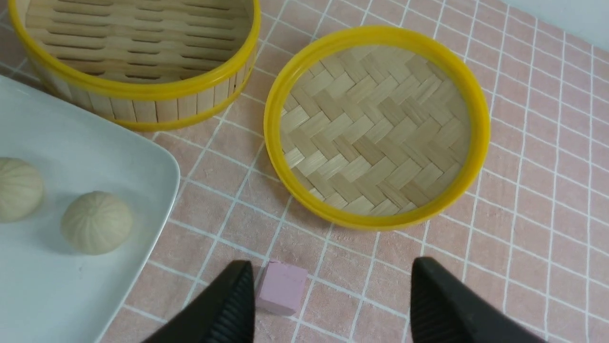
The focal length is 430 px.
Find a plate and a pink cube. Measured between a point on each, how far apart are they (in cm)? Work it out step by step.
Plate: pixel (64, 287), depth ≈ 34.6 cm
Pink cube: pixel (279, 291), depth ≈ 35.4 cm
Difference in the image plane ≈ 17.1 cm
Depth difference = 35.4 - 34.6 = 0.8 cm
Distance = √(difference in the image plane² + depth difference²) = √(17.1² + 0.8²) = 17.1 cm
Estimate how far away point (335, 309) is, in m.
0.39
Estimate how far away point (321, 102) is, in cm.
46.8
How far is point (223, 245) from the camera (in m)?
0.40
